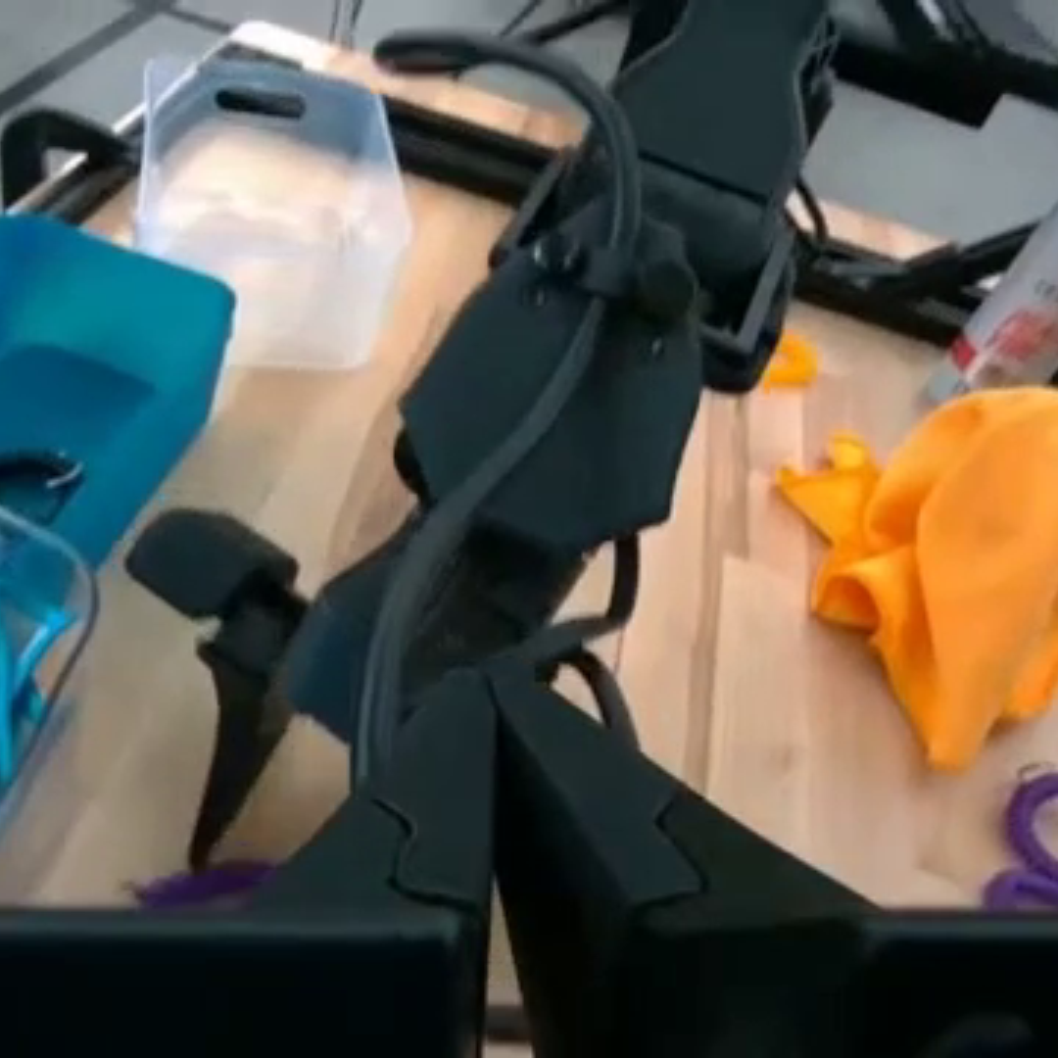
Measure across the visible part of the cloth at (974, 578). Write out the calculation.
Real span ≈ 14.5 cm
Edges: (928, 418), (1014, 718)
Span in the image = √((1014 − 928)² + (718 − 418)²) = 312 px
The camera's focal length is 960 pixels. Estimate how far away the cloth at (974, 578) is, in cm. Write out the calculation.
Distance = focal length × real span ÷ span in the image = 960 × 14.5 ÷ 312 = 44.6 cm
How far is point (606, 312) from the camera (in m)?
0.211
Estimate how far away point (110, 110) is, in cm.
240.2
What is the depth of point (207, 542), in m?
0.307
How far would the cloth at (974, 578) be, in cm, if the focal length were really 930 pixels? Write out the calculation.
Distance = focal length × real span ÷ span in the image = 930 × 14.5 ÷ 312 = 43.2 cm
